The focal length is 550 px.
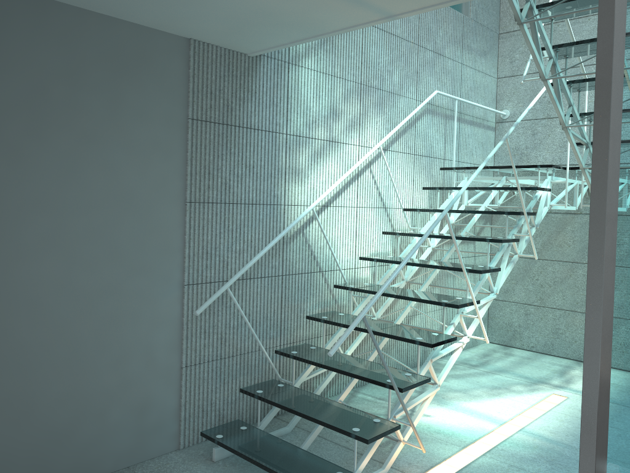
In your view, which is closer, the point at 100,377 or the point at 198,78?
the point at 100,377

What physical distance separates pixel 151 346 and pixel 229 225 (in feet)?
2.32

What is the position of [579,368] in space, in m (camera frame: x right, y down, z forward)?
(2.08, 1.18, 4.28)

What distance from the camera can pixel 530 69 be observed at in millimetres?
4772

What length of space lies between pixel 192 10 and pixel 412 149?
2197mm

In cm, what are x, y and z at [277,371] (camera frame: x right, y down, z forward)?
(-21, 88, 312)

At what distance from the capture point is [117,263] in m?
2.41

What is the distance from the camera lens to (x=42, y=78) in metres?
2.16

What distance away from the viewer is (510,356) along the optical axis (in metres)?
4.58

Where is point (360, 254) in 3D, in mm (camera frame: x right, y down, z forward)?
(302, 247, 3641)

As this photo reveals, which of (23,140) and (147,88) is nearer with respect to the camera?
(23,140)

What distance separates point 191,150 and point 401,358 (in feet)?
7.57

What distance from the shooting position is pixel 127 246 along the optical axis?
2442mm

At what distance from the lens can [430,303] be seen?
2.83m

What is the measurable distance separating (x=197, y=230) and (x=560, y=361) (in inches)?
131

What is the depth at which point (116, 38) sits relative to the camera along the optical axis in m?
2.37

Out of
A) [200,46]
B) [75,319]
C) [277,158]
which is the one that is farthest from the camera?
[277,158]

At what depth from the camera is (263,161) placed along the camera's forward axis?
9.79ft

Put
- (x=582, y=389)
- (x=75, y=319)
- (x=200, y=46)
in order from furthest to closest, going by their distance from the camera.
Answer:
1. (x=200, y=46)
2. (x=75, y=319)
3. (x=582, y=389)

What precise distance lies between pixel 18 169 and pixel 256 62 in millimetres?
1340

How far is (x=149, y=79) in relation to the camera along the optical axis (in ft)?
8.16

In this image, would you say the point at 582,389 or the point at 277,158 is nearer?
the point at 582,389

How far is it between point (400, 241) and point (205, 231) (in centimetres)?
172
